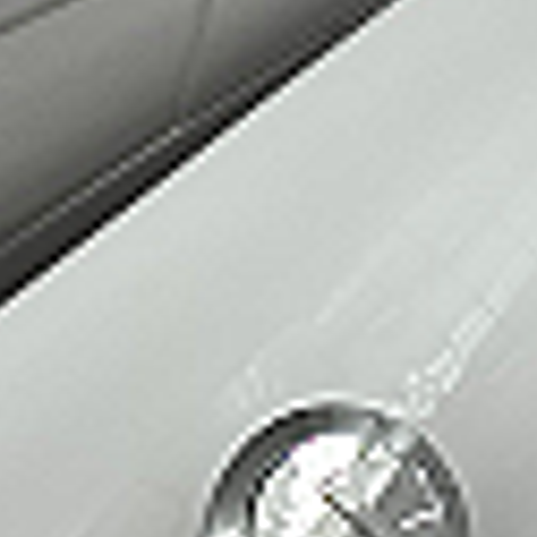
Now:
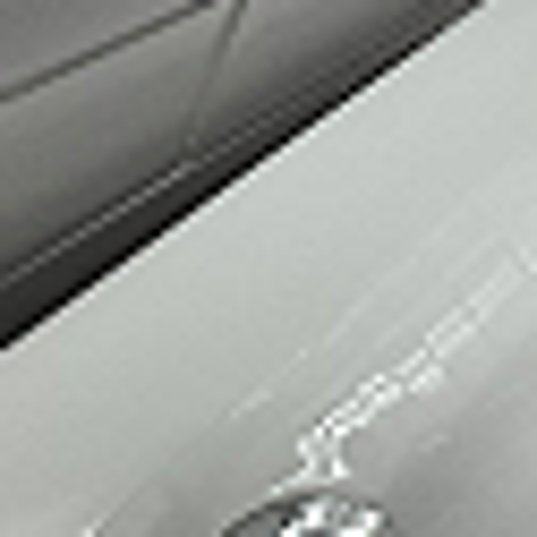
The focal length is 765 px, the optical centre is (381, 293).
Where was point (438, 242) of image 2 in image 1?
[431, 179]
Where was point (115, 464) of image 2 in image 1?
[137, 392]
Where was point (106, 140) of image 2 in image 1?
[107, 86]
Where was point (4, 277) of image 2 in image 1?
[15, 234]
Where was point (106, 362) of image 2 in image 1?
[121, 298]
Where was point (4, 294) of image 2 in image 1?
[16, 253]
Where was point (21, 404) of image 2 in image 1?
[43, 339]
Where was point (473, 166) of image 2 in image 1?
[458, 107]
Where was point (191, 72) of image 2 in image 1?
[183, 17]
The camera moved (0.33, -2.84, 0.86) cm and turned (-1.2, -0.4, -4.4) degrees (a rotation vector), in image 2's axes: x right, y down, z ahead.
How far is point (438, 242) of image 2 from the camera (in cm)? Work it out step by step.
Match in image 1: (431, 179)
Lens distortion: small
With the camera's turn undone = (431, 179) rotated by (1.2, 0.4, 4.4) degrees = (446, 167)
Disparity in y = 167 - 242 = -75 px
Pixels from centre = 167 - 293 = -126 px
Depth = (focal length * move down - pixels from centre * move ahead) / disparity = (765 * (-2.84) - (-126) * 0.86) / (-75) = (-2172.6 - (-108.36)) / (-75) = -2064.24 / (-75) = 27.5 cm
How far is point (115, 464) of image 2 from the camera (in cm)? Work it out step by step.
Match in image 1: (137, 392)
Lens distortion: small
With the camera's turn undone = (137, 392) rotated by (1.2, 0.4, 4.4) degrees = (137, 357)
Disparity in y = 357 - 464 = -107 px
Pixels from centre = 357 - 293 = 64 px
Depth = (focal length * move down - pixels from centre * move ahead) / disparity = (765 * (-2.84) - 64 * 0.86) / (-107) = (-2172.6 - 55.04) / (-107) = -2227.64 / (-107) = 20.8 cm
